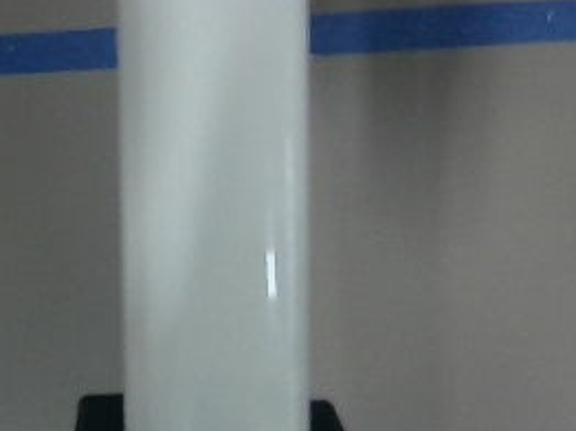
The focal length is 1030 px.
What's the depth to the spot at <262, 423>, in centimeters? Its depth is about 13.1 cm.
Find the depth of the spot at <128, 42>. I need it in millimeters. 126 mm from the camera.
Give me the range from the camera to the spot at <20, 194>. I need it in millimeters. Roughly 242 mm from the viewpoint.
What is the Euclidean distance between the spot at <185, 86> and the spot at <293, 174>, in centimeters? About 1.7 cm, straight-line.
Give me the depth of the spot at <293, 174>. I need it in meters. I'd say 0.128 m.
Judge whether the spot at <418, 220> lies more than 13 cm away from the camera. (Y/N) Y.
